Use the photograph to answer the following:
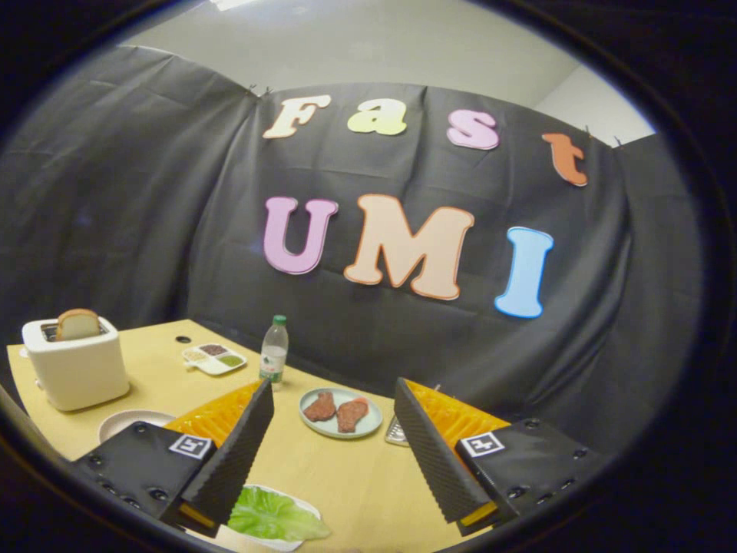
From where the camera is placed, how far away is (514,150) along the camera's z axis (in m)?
0.66

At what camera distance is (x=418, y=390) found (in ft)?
0.40

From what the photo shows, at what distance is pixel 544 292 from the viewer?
2.114 ft

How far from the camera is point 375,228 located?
2.479ft

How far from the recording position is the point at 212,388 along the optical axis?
0.46 metres

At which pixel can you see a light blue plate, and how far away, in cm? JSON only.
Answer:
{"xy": [328, 427], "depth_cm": 44.5}

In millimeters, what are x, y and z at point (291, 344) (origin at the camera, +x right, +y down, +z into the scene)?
(-266, 272, 819)

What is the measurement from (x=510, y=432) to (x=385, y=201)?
76.0 cm

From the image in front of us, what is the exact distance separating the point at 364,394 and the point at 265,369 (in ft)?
1.01

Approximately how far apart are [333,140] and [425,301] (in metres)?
0.73

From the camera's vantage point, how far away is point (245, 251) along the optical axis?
33.79 inches

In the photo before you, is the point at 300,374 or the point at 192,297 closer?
the point at 300,374

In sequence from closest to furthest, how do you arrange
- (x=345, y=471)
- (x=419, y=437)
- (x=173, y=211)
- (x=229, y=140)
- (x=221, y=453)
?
(x=221, y=453) < (x=419, y=437) < (x=345, y=471) < (x=173, y=211) < (x=229, y=140)

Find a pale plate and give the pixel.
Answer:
(130,421)

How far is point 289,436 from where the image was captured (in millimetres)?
386

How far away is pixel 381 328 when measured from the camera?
2.472 feet

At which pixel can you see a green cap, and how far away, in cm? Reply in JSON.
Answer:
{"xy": [279, 319], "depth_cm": 54.2}

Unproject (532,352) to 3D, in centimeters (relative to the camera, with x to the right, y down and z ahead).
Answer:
(52.5, 26.4, 63.7)

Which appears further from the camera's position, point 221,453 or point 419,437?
point 419,437

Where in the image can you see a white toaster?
[74, 363]

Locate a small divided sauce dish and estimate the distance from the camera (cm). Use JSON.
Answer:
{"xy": [214, 358], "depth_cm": 57.5}

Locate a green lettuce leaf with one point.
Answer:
(274, 516)

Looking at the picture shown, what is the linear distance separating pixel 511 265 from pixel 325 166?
0.72 m
